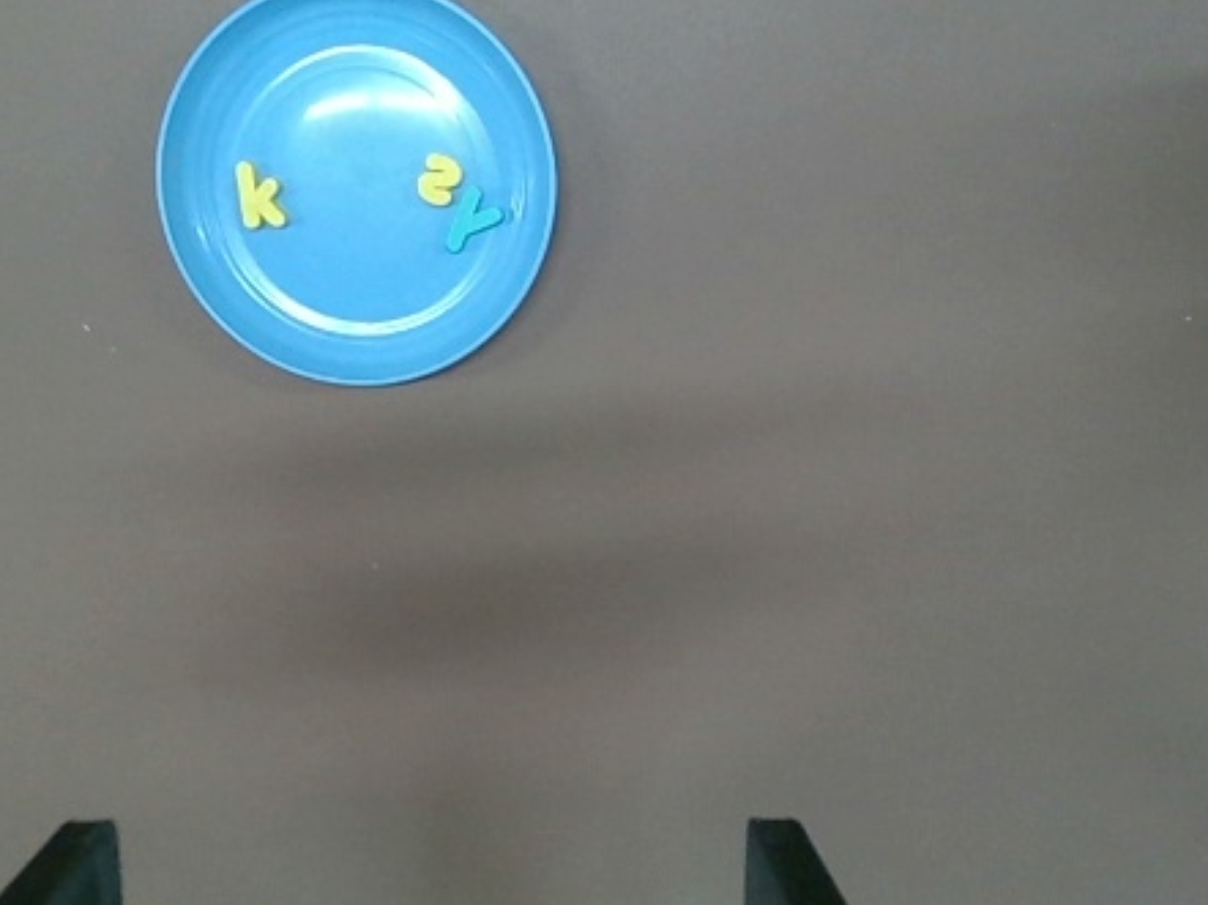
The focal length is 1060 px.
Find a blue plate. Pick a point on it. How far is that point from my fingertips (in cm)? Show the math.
Where the fingertips would meet: at (436, 842), depth: about 16.4 cm
Blue plate: at (359, 157), depth: about 53.6 cm
Forward = object depth - fingertip depth = 53.6 - 16.4 = 37.2 cm
Right of the fingertips: about -6.3 cm
Down from the fingertips: about -20.6 cm
Straight-line distance = sqrt(forward^2 + right^2 + down^2) = sqrt(37.2^2 + (-6.3)^2 + (-20.6)^2) = 43.0 cm
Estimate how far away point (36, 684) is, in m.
0.618
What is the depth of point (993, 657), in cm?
60.6
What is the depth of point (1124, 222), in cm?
54.4
